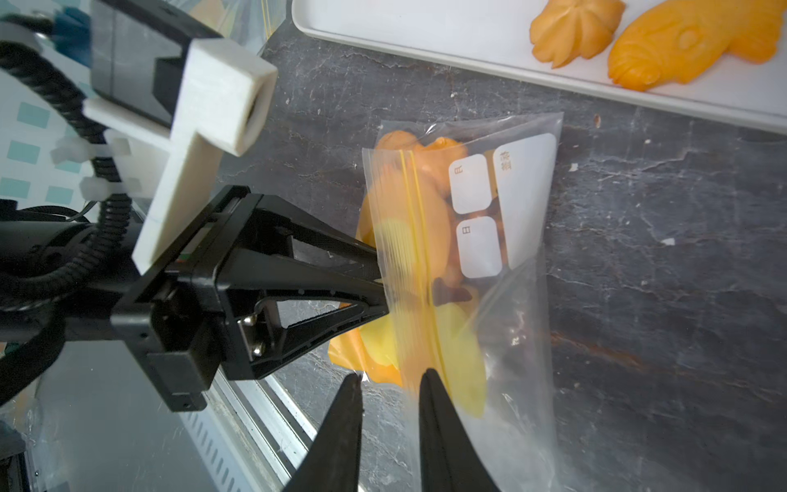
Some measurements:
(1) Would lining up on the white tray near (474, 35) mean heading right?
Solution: yes
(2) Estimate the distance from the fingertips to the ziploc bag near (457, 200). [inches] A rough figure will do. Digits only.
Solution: 4
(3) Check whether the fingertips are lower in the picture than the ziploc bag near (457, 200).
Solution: yes
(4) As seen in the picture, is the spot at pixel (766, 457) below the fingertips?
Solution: yes
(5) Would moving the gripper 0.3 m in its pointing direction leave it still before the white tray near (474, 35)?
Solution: no
